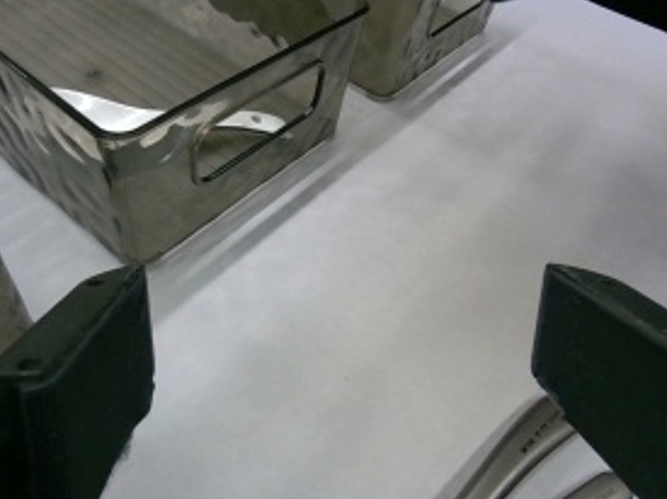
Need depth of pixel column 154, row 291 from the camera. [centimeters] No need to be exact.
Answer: Approx. 22 centimeters
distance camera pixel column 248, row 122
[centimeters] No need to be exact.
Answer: Approx. 29 centimeters
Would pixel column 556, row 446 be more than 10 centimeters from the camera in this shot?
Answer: Yes
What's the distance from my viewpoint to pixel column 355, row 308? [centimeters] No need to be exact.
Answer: Approx. 24 centimeters
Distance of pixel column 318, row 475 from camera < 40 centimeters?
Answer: Yes
